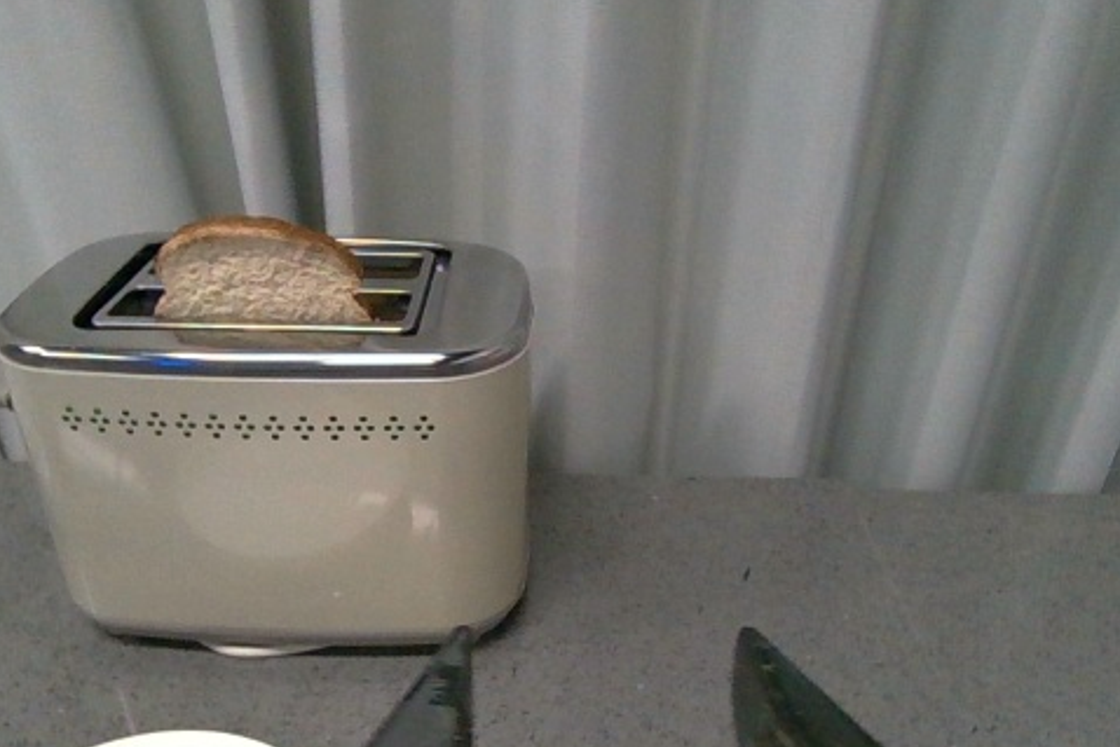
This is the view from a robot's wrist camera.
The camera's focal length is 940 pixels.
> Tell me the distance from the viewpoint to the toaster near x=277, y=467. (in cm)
42.7 centimetres, roughly.
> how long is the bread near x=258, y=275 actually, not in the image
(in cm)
Approximately 9.3 centimetres.
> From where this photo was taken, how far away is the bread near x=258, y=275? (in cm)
Approximately 41.7 centimetres.
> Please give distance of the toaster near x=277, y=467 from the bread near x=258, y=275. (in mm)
My estimate is 87 millimetres.
